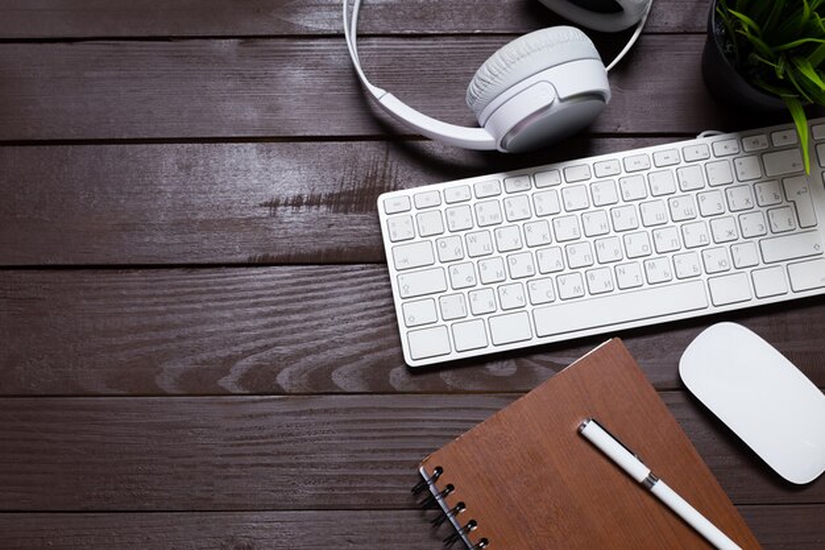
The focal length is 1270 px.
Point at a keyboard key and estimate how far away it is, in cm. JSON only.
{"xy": [620, 307], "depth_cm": 77.5}
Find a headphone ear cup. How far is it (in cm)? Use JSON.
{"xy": [539, 89], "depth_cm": 74.8}
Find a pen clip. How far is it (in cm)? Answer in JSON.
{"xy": [609, 433], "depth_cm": 77.3}
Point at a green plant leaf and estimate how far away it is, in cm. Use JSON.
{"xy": [800, 128], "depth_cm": 74.4}
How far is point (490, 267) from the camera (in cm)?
78.1
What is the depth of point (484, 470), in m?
0.77
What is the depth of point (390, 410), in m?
0.79
